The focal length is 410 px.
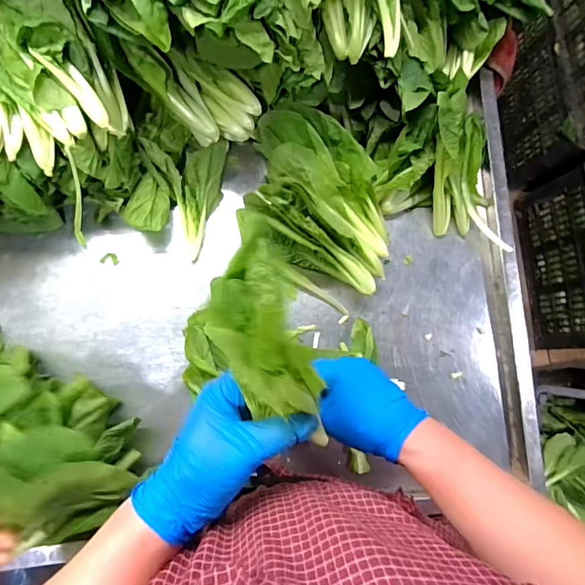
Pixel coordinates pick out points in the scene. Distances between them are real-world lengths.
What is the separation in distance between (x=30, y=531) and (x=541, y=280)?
129.7 centimetres

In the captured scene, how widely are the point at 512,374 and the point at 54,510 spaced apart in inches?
20.64

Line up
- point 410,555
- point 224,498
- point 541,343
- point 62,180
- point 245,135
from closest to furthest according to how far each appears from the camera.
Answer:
point 410,555, point 224,498, point 62,180, point 245,135, point 541,343

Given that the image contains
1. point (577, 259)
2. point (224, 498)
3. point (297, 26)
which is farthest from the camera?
point (577, 259)

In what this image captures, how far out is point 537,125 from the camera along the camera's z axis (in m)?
1.129

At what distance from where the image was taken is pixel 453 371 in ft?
1.672

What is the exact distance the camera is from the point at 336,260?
0.464 m

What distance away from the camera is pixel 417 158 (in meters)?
0.473

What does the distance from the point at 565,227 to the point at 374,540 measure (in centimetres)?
116.8

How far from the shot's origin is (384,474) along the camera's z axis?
1.599 feet

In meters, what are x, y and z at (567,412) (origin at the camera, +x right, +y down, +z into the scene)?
(0.639, 0.280, 0.952)

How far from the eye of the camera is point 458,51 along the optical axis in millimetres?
511

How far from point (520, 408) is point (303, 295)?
11.73 inches

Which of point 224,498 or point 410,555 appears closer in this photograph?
point 410,555

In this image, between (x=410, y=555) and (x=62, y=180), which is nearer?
(x=410, y=555)

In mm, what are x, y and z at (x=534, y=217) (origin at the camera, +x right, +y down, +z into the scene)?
(723, -224, 1226)

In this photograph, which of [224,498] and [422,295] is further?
[422,295]

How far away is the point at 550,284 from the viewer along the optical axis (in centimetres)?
118.2

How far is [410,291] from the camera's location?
0.518 meters

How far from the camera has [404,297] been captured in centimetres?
51.6

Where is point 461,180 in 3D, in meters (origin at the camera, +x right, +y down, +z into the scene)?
(0.208, -0.138, 0.503)

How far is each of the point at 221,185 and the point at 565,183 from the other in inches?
40.93

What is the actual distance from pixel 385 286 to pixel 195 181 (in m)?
0.264
